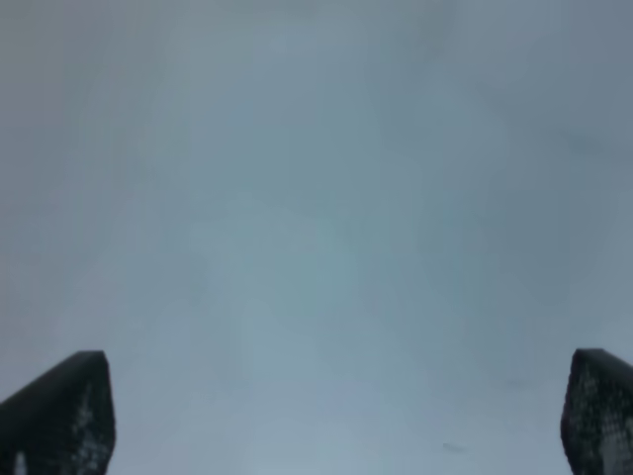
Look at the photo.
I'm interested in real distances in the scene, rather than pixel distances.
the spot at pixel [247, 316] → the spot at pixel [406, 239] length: 72 mm
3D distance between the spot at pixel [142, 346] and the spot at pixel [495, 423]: 148 mm
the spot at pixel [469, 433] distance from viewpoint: 248 mm
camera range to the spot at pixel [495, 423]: 246 mm
